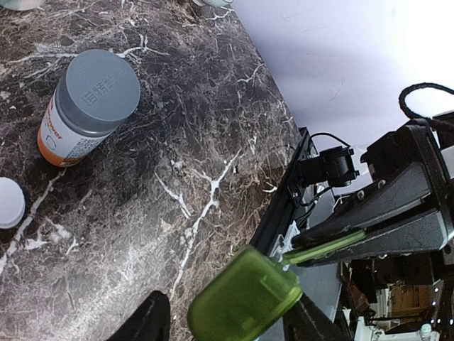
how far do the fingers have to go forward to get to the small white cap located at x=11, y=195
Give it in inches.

Roughly 1.2 inches.

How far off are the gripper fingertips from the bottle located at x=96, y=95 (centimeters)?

Something like 12.5 centimeters.

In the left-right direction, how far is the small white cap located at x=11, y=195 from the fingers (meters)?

From here, 0.131 meters left.

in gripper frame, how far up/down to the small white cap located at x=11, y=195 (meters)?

Shift 0.029 meters up.

